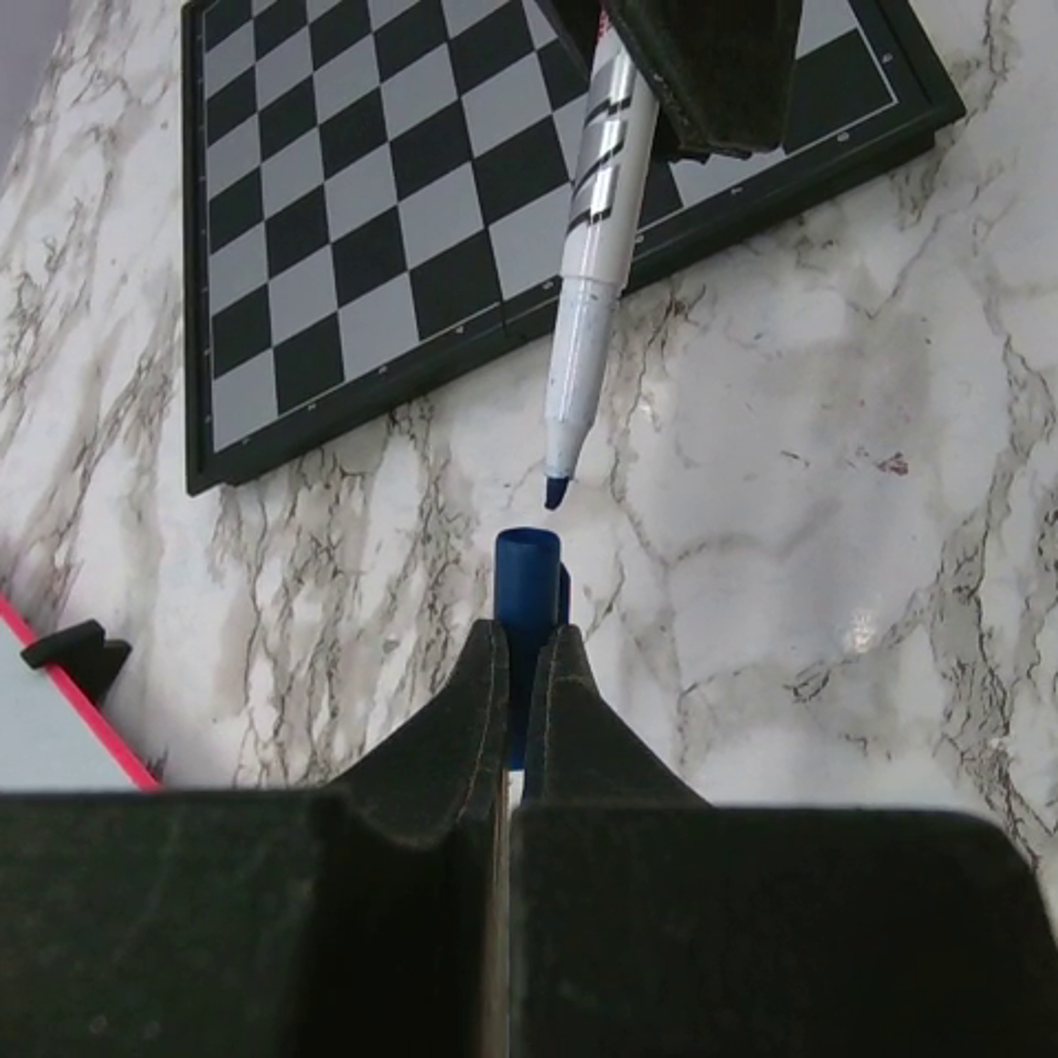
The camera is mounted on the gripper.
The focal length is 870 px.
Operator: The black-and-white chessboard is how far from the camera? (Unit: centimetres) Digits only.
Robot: 36.8
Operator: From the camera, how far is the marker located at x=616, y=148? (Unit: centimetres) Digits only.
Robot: 11.8
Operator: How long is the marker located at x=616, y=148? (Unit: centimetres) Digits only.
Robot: 6.3
